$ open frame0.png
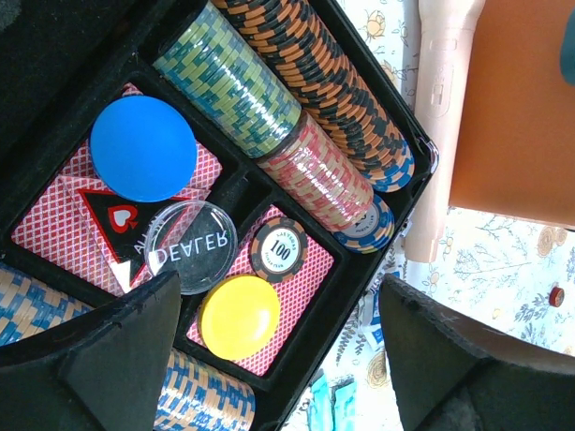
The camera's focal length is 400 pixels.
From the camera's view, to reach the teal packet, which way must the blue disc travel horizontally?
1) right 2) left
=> 1
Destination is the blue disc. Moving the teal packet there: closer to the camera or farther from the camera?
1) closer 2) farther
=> 1
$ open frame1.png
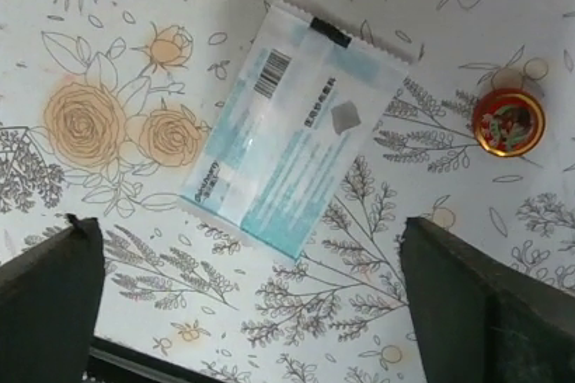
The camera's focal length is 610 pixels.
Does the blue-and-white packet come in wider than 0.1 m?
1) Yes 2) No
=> 2
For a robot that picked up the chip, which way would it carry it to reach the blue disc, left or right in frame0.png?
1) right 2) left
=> 2
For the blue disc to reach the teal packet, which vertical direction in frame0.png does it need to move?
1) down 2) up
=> 1
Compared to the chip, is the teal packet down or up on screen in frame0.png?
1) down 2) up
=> 1
